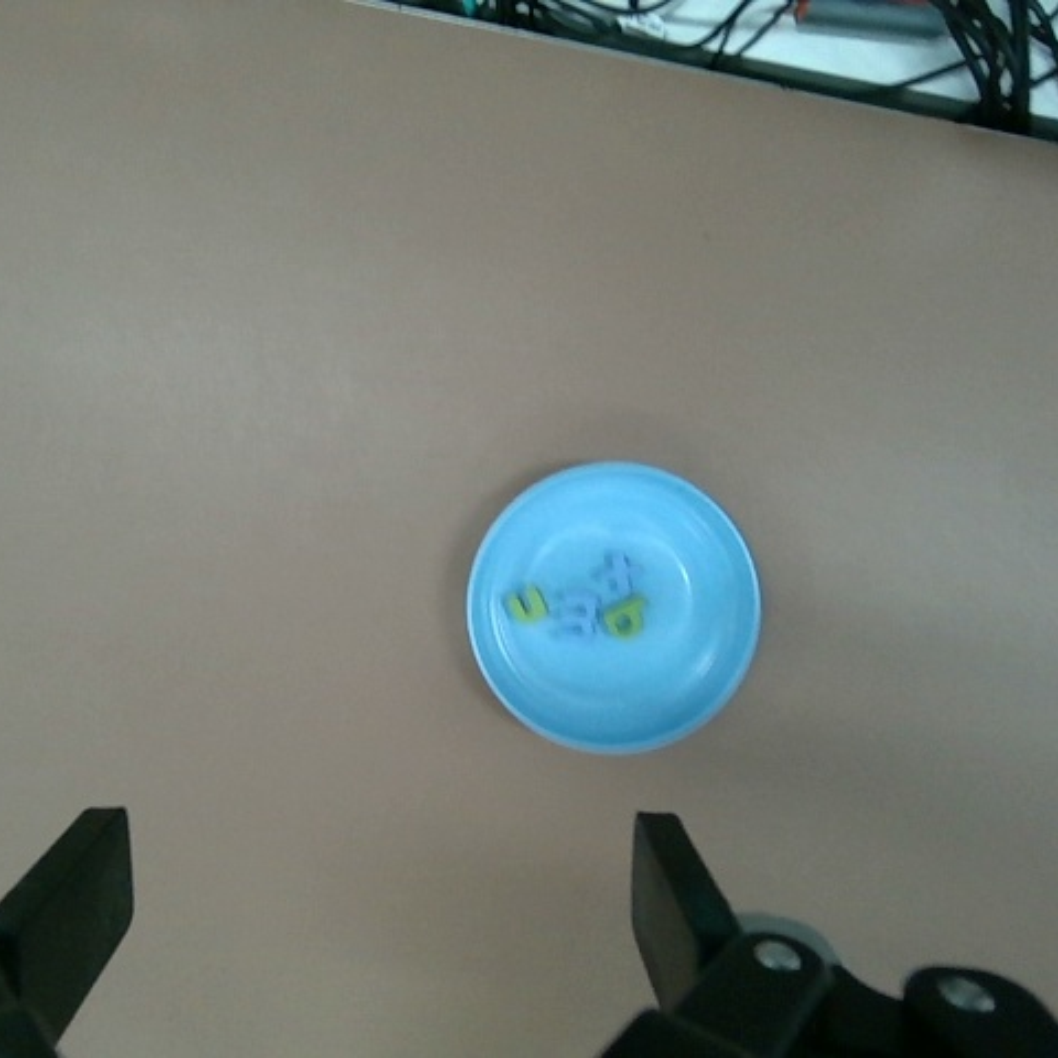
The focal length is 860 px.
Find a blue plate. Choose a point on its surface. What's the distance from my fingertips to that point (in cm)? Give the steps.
Where the fingertips would meet: at (381, 861), depth ≈ 16.4 cm
Blue plate: at (611, 589), depth ≈ 60.7 cm
Ahead = object depth - fingertip depth = 60.7 - 16.4 = 44.3 cm
Right of the fingertips ≈ 13.6 cm
Down from the fingertips ≈ -2.6 cm
Distance = √(ahead² + right² + down²) = √(44.3² + 13.6² + (-2.6)²) = 46.4 cm
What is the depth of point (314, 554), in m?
0.623
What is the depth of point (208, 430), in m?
0.621
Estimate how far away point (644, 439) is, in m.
0.606
